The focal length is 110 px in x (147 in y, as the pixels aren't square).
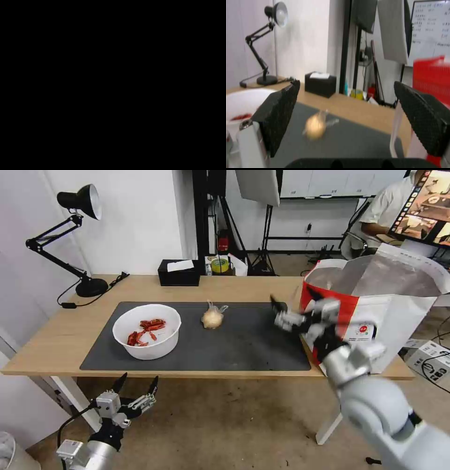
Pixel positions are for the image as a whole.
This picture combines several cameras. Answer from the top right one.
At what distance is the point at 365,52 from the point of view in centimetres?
253.2

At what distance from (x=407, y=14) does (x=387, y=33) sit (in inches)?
12.40

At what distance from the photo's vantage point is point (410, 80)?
8.971ft

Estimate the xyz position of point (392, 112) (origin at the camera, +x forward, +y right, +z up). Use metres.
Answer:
(0.701, 0.330, -0.128)

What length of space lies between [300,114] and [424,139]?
581 millimetres

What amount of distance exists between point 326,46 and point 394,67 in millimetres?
2541

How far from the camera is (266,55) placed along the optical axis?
1.067 meters

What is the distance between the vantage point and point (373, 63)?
301.3 cm

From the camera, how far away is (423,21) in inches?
90.81

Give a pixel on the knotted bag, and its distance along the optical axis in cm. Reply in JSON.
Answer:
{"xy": [314, 127], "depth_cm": 44.8}

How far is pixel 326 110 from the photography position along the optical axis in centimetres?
64.8

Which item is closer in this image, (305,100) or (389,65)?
(305,100)

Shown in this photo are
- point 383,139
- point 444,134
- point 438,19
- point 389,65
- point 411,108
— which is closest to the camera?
point 444,134

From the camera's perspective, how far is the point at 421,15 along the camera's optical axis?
2300 millimetres

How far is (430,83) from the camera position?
13.4 centimetres

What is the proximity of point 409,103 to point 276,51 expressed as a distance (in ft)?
3.891

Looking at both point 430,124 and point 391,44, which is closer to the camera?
point 430,124

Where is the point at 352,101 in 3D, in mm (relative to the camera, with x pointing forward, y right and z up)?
(783, 97, -86)
